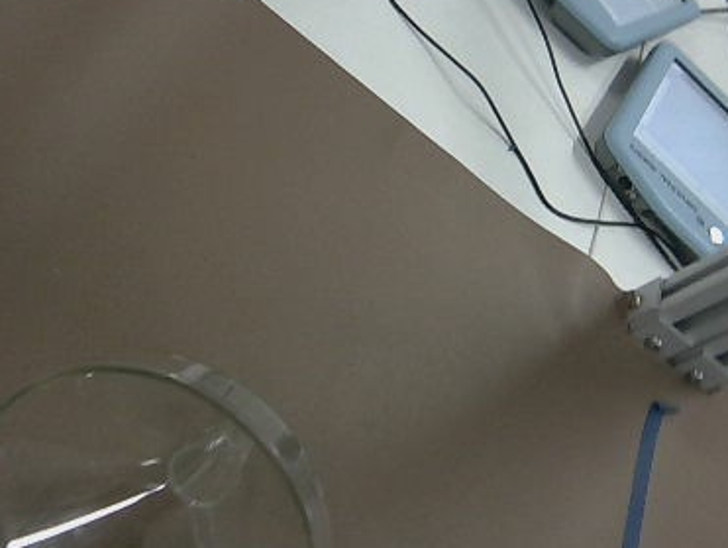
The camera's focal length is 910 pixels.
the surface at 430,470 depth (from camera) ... 0.397 m
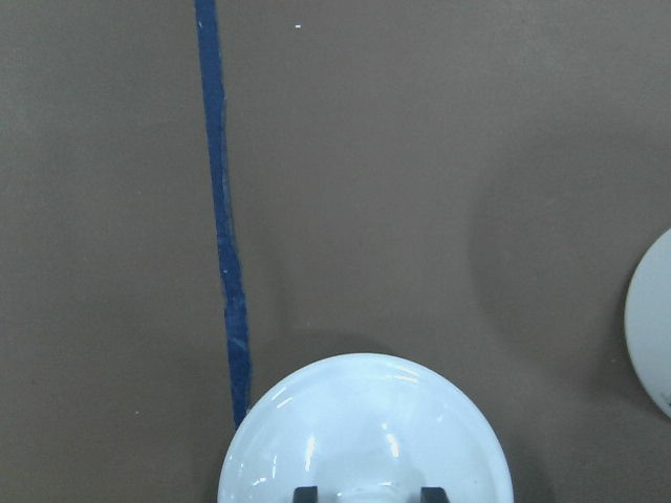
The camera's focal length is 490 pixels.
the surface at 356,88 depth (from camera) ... 0.217 m
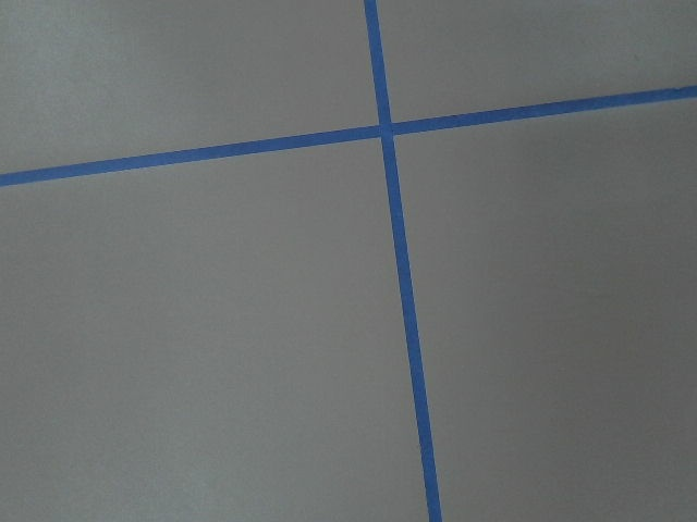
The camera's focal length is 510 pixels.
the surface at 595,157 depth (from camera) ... 0.393 m
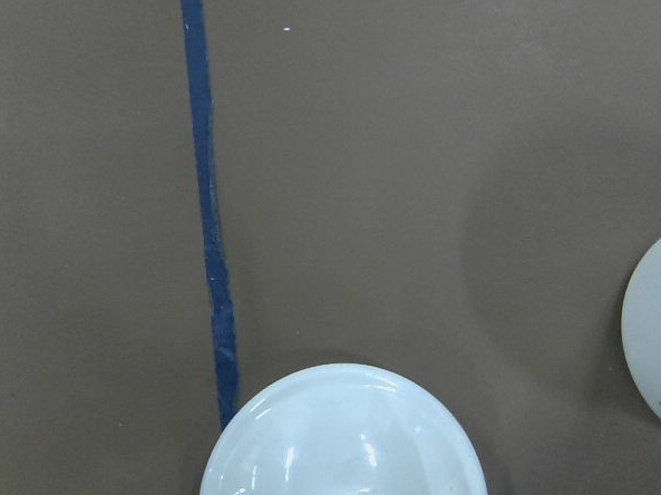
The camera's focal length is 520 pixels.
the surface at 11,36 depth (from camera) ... 0.226 m
